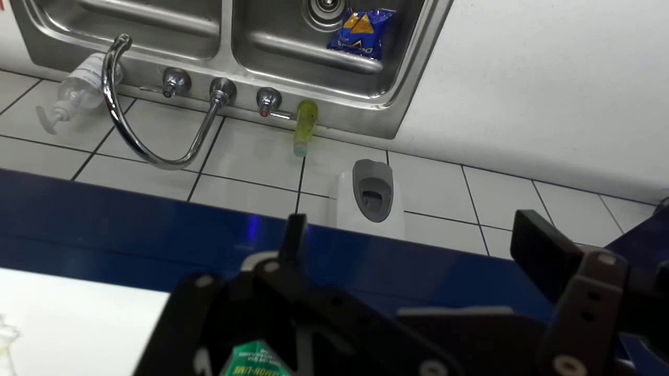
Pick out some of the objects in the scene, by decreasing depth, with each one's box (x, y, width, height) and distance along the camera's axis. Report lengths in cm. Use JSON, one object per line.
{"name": "stainless steel sink", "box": [10, 0, 442, 138], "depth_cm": 88.3}
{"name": "yellow-green bottle", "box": [294, 99, 24, 58], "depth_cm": 86.8}
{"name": "chrome faucet", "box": [102, 34, 134, 136], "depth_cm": 84.7}
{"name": "blue snack bag", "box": [327, 8, 68, 52], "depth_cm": 83.0}
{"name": "clear pump bottle", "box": [36, 53, 86, 81], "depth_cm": 72.5}
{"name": "white gray soap dispenser", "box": [328, 159, 78, 81], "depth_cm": 70.3}

